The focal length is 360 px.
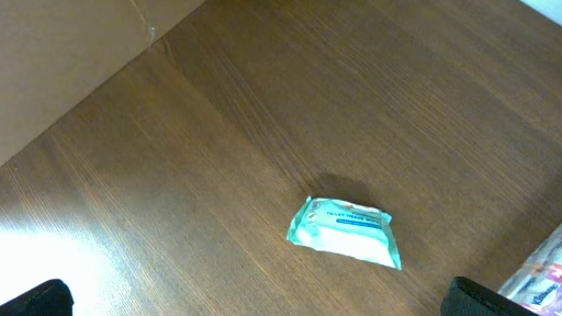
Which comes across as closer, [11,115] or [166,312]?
[166,312]

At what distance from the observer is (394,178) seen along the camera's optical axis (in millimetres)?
452

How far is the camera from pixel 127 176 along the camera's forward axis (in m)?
0.479

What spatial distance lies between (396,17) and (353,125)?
0.608 ft

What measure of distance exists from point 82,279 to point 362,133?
40.7 cm

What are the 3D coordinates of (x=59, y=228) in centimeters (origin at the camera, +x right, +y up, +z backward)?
(-29.6, -9.5, -46.2)

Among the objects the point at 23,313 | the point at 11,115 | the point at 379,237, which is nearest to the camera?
the point at 23,313

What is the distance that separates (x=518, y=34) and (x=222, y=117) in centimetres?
42.8

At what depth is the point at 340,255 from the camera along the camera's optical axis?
16.76 inches

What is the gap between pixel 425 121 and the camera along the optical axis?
47.5 centimetres

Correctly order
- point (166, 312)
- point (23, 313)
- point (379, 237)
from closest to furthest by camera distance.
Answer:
point (23, 313) < point (379, 237) < point (166, 312)

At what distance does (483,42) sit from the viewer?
0.508m

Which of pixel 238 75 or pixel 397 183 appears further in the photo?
pixel 238 75

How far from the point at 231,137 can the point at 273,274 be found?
19.0 cm

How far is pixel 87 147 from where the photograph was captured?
0.498 m

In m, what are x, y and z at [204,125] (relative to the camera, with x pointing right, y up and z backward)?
(-0.107, 0.045, -0.496)

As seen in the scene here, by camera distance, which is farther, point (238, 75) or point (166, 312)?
point (238, 75)

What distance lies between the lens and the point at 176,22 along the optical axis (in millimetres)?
554

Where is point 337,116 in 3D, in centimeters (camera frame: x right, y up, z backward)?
(7.5, 5.5, -48.6)

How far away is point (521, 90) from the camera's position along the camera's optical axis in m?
0.479

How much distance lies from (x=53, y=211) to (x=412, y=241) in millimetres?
470

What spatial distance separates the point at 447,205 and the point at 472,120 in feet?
0.400

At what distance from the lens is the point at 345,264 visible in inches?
16.61
